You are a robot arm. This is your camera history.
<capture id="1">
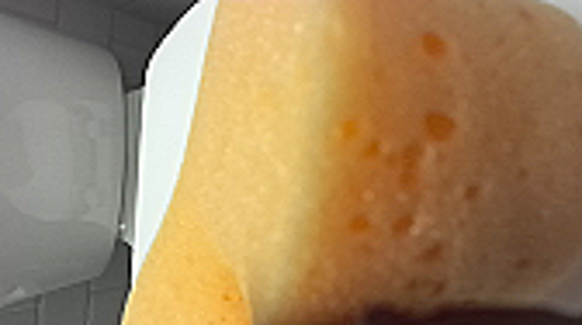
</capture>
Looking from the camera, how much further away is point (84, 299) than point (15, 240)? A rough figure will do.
From the camera, point (84, 299) is more distant than point (15, 240) by 25 cm.
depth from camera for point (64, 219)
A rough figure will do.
Relative to the camera, point (64, 219) sits at a depth of 38 cm.
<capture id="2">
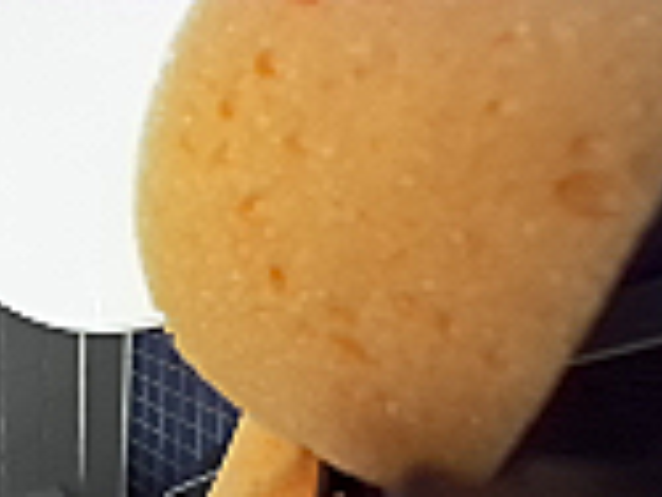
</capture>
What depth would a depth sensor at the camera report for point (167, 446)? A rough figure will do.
Point (167, 446) has a depth from the camera of 92 cm.
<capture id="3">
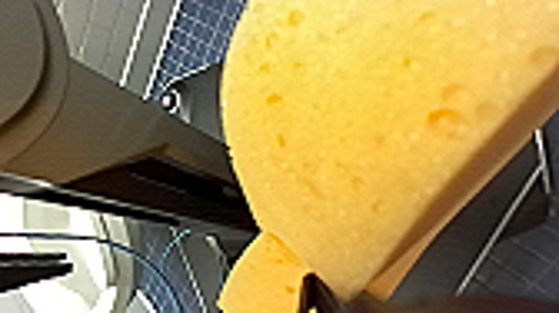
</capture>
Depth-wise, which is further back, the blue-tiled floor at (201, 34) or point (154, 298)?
Comparing how far the blue-tiled floor at (201, 34) and point (154, 298) are from the camera, the farther is point (154, 298).
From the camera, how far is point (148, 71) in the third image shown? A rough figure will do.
The distance from the camera to point (148, 71) in the third image shown is 108 cm.
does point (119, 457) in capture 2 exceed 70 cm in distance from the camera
Yes.
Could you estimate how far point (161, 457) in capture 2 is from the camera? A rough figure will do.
By my estimate, point (161, 457) in capture 2 is 93 cm from the camera.
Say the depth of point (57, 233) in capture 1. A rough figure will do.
Relative to the camera, point (57, 233) in capture 1 sits at a depth of 38 cm.
